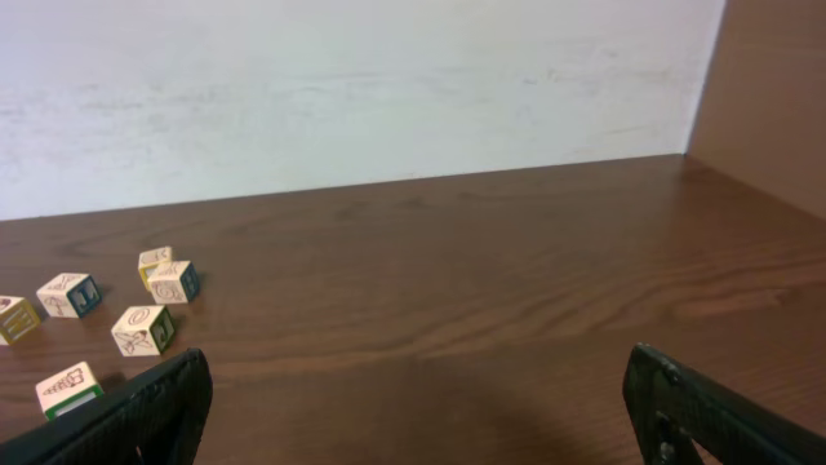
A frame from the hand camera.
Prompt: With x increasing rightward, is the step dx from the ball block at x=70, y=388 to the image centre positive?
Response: yes

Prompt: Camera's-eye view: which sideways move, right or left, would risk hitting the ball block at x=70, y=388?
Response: left

